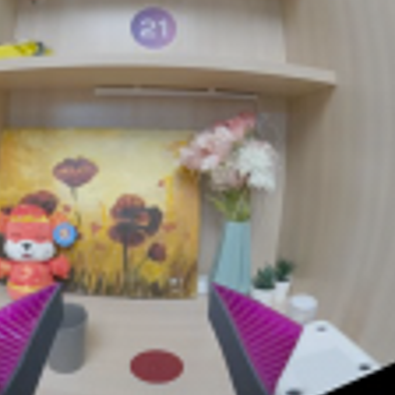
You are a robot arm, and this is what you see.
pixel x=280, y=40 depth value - 749 millimeters
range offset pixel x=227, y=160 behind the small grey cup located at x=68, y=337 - 229 millimeters
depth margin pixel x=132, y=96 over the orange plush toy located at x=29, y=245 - 169 millimeters
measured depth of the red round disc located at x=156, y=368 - 460 millimeters
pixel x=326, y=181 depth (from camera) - 604 millimeters
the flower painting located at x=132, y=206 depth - 696 millimeters
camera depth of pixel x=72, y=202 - 676 millimeters
